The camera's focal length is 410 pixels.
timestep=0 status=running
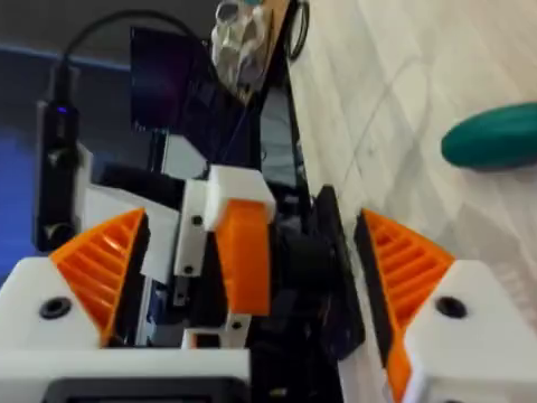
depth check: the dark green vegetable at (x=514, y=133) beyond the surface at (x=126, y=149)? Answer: No
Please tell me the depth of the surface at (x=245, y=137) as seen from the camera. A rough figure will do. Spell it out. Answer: Ninety-three centimetres
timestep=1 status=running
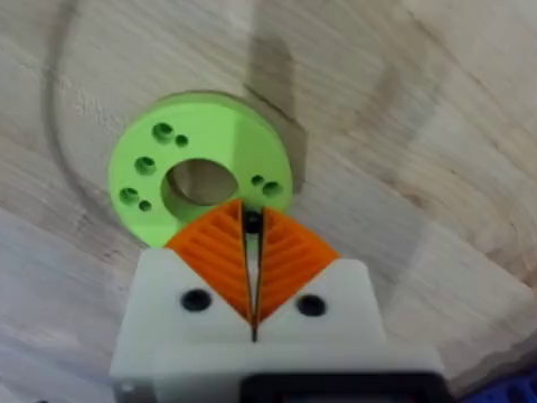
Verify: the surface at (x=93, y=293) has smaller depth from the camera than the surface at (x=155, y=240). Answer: No
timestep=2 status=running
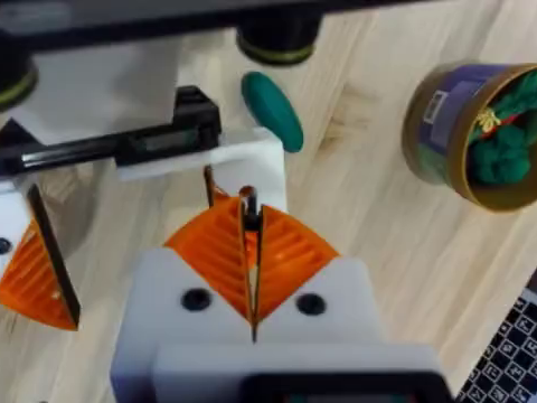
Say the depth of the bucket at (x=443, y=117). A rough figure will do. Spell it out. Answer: Forty centimetres
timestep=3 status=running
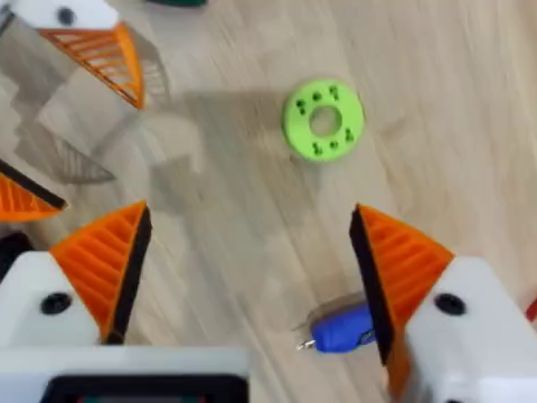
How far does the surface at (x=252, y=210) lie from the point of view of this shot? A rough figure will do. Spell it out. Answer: Forty-eight centimetres
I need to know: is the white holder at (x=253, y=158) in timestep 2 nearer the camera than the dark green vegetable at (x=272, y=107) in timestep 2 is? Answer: Yes
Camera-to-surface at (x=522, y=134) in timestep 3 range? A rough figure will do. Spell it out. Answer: Fifty-two centimetres
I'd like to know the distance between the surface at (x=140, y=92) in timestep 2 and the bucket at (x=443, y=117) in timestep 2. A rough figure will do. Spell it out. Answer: Thirty-four centimetres
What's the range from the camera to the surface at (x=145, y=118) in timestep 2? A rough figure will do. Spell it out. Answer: Seventeen centimetres
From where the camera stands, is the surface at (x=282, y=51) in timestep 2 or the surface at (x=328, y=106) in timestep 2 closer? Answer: The surface at (x=282, y=51) in timestep 2
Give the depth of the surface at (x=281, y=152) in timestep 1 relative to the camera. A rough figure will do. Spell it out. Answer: Nineteen centimetres
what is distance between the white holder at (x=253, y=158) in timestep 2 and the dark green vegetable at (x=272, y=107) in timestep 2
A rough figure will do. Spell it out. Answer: Seventeen centimetres
